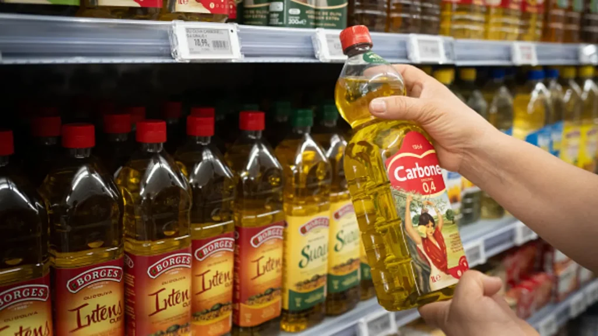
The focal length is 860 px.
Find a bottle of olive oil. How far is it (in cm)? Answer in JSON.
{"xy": [304, 225], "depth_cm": 98.3}
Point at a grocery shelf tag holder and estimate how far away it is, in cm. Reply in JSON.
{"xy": [204, 42], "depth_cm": 81.5}
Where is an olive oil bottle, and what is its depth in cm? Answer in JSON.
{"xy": [256, 230], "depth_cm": 93.8}
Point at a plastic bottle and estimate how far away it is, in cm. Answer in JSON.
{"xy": [392, 184], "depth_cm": 84.1}
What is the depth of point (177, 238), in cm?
88.3
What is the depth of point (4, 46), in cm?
69.3
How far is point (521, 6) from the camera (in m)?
1.31
